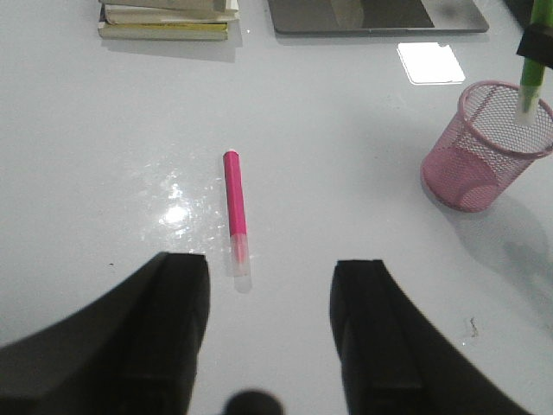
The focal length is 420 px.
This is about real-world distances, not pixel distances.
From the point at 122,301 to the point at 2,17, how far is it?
1.888 feet

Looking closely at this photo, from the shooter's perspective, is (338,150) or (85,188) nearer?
(85,188)

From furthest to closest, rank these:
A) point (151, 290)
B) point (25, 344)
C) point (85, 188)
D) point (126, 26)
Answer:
point (126, 26) → point (85, 188) → point (151, 290) → point (25, 344)

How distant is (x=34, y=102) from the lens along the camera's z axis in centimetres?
45.2

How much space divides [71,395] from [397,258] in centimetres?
36.2

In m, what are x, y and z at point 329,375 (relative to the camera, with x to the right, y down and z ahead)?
(0.041, 0.146, 0.333)

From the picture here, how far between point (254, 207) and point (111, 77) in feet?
0.76

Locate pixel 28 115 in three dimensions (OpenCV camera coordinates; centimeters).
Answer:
(-25.7, -7.5, 44.2)

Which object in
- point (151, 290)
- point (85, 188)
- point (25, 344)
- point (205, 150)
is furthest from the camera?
point (205, 150)

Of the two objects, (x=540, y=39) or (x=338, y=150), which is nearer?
(x=540, y=39)

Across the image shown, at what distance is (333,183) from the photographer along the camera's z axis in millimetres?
434

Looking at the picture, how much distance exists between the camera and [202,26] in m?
0.52

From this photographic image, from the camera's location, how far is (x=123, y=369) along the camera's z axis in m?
0.08

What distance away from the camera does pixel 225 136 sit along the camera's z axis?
454 mm

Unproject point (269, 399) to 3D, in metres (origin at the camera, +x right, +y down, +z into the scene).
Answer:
(-0.006, 0.158, 0.319)

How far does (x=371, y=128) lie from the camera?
48.1cm

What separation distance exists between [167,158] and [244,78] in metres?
0.14

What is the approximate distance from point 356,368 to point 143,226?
0.33m

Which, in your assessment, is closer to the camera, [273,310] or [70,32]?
[273,310]

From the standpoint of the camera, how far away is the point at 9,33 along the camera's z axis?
1.659 feet

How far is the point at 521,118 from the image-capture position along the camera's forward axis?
1.124 feet

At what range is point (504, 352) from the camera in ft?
1.17

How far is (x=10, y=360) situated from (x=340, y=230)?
0.35 m
